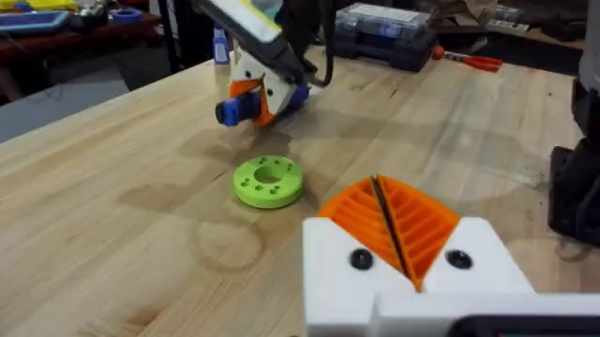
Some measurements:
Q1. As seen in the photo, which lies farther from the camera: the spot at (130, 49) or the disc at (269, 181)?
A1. the spot at (130, 49)

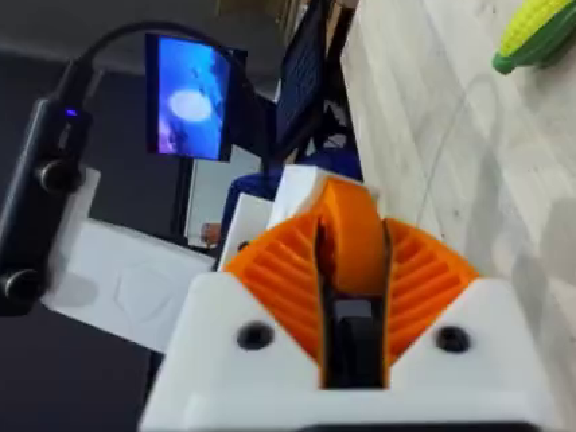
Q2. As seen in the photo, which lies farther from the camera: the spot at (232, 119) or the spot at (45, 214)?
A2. the spot at (232, 119)

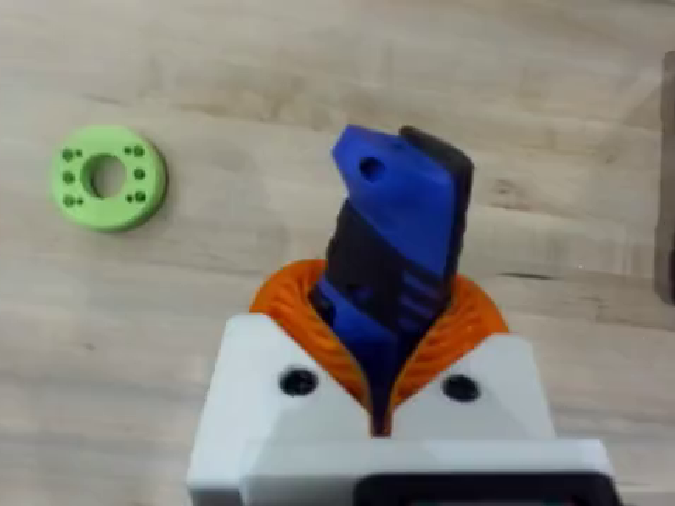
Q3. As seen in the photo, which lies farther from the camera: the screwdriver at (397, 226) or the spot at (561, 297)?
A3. the spot at (561, 297)

